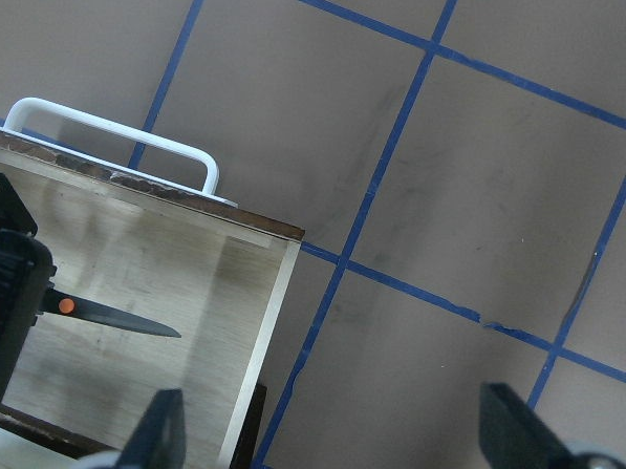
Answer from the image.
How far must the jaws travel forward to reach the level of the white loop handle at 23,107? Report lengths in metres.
Close to 0.222 m.
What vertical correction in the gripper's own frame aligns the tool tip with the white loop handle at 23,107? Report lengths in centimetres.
Move the gripper 12.2 cm up.
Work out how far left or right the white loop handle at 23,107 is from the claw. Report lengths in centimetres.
Close to 21.8 cm left.
